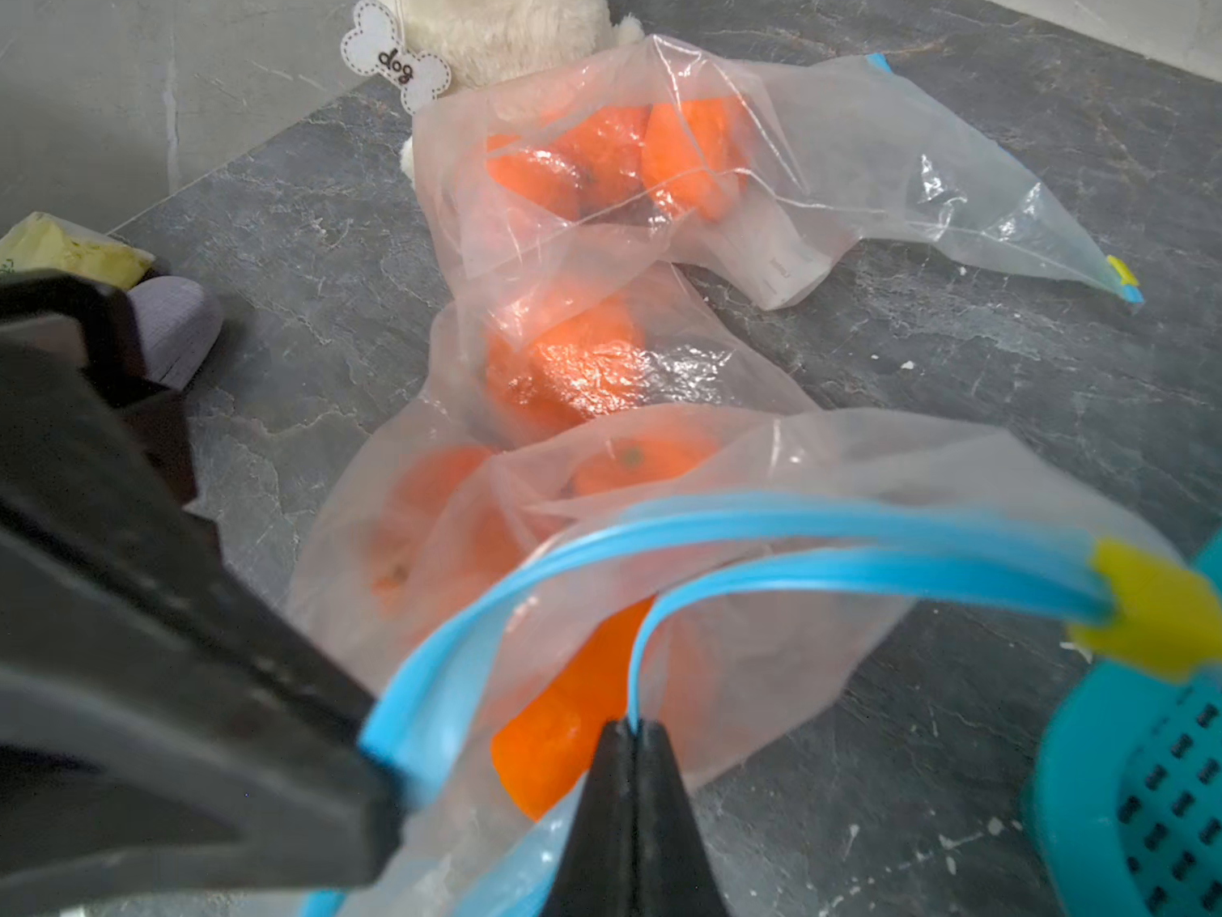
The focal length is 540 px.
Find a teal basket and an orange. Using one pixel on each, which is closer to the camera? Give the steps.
Teal basket: at (1202, 807), depth ≈ 18.5 cm
Orange: at (689, 136), depth ≈ 29.2 cm
Comparison: 18.5 < 29.2
Answer: teal basket
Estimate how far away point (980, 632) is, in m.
0.218
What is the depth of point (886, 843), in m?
0.192
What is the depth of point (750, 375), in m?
0.278
